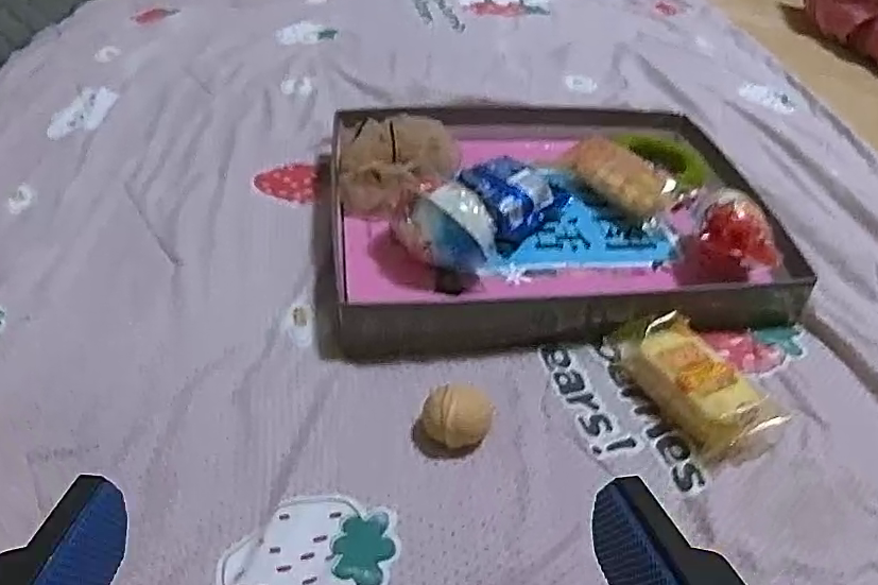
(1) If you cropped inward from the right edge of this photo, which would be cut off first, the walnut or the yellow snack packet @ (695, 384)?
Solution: the yellow snack packet
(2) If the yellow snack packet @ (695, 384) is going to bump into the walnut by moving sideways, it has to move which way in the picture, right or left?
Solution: left
